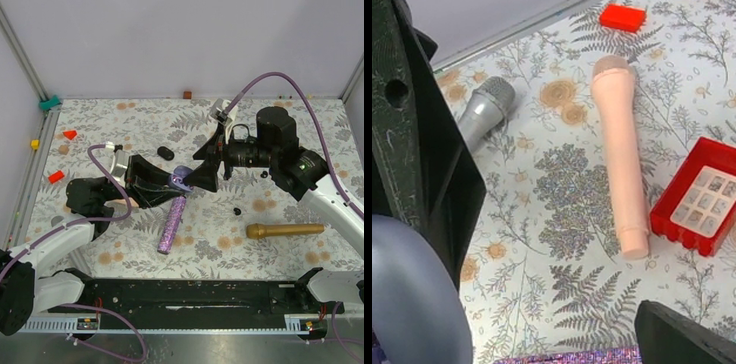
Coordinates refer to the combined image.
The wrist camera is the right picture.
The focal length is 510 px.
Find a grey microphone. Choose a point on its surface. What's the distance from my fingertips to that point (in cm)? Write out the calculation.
Where the fingertips would meet: pixel (493, 313), depth ≈ 14.9 cm
Grey microphone: pixel (487, 104), depth ≈ 59.2 cm
Ahead = object depth − fingertip depth = 59.2 − 14.9 = 44.3 cm
Right of the fingertips ≈ -1.0 cm
Down from the fingertips ≈ -19.0 cm
Straight-line distance = √(ahead² + right² + down²) = √(44.3² + (-1.0)² + (-19.0)²) = 48.2 cm
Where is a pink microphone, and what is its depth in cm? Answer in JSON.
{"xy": [621, 158], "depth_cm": 50.9}
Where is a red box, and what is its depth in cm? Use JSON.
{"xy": [707, 194], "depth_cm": 49.4}
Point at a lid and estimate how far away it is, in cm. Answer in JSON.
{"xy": [406, 309], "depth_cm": 13.1}
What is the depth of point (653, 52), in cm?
59.4
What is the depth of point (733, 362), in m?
0.095
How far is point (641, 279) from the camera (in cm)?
48.2
